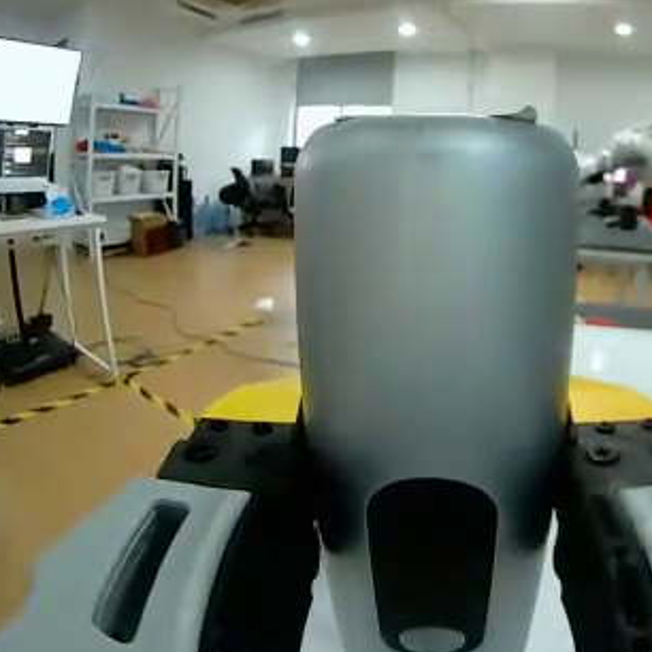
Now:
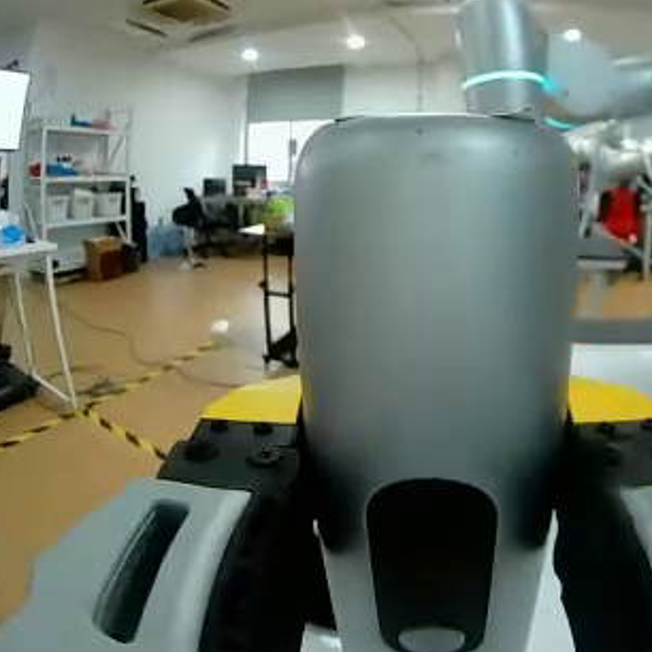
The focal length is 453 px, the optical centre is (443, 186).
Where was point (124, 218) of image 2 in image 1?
[171, 195]
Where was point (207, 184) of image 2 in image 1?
[255, 164]
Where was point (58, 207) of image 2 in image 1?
[105, 183]
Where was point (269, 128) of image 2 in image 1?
[319, 112]
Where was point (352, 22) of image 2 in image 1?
[404, 9]
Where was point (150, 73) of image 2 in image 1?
[200, 55]
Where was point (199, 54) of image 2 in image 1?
[249, 37]
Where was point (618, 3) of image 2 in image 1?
out of view
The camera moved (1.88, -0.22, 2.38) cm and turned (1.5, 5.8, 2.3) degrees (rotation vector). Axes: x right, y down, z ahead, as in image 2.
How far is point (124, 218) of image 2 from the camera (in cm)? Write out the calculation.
In image 1: (171, 195)
Lens distortion: too large to triangulate
Depth by eye ~ 388.6 cm
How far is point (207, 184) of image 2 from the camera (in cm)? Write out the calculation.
In image 1: (255, 164)
Lens distortion: too large to triangulate
Depth by eye ~ 512.6 cm
